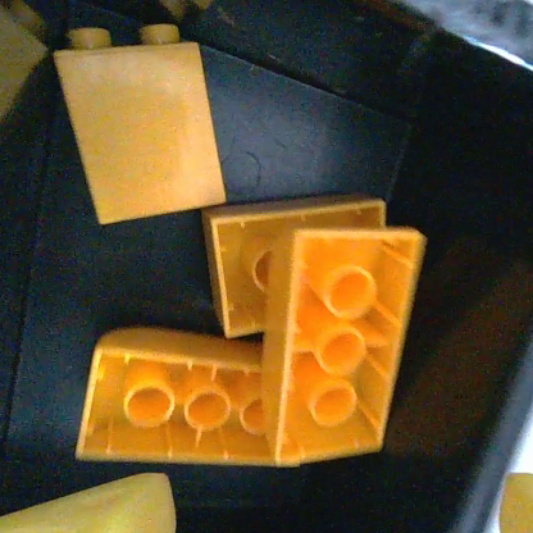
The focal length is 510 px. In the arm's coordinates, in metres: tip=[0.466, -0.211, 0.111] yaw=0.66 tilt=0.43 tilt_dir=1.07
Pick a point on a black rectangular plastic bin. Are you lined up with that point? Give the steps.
Black rectangular plastic bin: at (492, 122)
Spot straight below the gripper: (272, 401)
Offset right in the picture: about 0.058 m
Offset up in the picture: about 0.069 m
Picture right, in the arm's axes = (cos(yaw), sin(yaw)) = (cos(0.66), sin(0.66)) = (0.790, 0.613)
Picture up, in the arm's axes = (-sin(yaw), cos(yaw)) = (-0.613, 0.790)
Move = offset right * picture right + offset up * picture up = 0.058 * (0.790, 0.613) + 0.069 * (-0.613, 0.790) = (0.004, 0.090) m
New position = tip + move = (0.466, -0.211) + (0.004, 0.090) = (0.470, -0.121) m
Distance to move = sqrt(0.004^2 + 0.090^2) = 0.090 m
Lined up (within 0.02 m)? 0.090 >= 0.02, so no
